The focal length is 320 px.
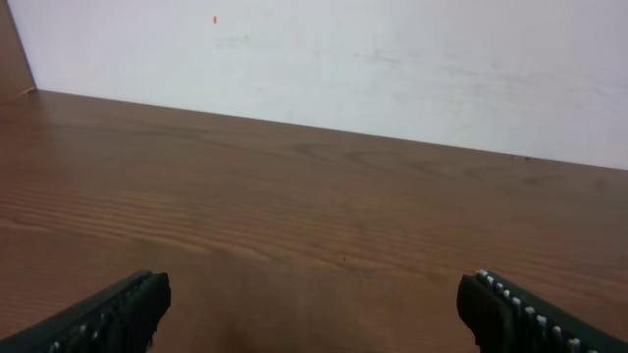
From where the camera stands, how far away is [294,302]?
0.281 meters

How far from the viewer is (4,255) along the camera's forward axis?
0.283m

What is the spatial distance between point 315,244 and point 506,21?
47.4 cm

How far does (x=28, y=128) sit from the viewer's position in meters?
0.474

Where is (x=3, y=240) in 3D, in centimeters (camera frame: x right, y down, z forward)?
(-29.3, 6.0, 29.6)

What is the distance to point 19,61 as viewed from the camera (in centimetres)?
55.8

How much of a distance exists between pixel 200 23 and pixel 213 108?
0.478 ft

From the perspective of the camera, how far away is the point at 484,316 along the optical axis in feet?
0.278

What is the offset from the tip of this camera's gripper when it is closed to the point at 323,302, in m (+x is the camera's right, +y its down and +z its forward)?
(0.007, 0.079, 0.189)

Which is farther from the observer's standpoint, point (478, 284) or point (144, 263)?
point (144, 263)

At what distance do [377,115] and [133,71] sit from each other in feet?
1.471

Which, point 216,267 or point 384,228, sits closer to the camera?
point 216,267

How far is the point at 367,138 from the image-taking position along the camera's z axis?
596 millimetres

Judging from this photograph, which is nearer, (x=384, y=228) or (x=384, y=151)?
(x=384, y=228)

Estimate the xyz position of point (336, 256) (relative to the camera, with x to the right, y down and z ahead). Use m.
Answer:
(0.021, 0.083, 0.335)

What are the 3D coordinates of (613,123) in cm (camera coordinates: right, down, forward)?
(54.7, -9.9, 58.1)

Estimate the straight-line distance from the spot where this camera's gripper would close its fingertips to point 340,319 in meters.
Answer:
0.199

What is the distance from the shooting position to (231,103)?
592 mm

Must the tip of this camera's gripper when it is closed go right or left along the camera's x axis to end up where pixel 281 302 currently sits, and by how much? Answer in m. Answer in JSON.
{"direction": "left", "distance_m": 0.030}

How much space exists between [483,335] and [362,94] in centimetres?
52.5

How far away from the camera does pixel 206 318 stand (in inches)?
10.12

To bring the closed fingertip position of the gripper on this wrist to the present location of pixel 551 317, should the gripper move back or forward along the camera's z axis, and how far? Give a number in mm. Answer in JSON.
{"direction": "back", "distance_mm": 27}

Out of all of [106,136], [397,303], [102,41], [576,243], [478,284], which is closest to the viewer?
[478,284]

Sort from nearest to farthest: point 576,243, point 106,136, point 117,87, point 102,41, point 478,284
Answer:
point 478,284, point 576,243, point 106,136, point 102,41, point 117,87

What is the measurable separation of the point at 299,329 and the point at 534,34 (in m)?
0.573

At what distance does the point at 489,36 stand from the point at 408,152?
0.744 ft

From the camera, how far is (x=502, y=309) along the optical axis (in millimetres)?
77
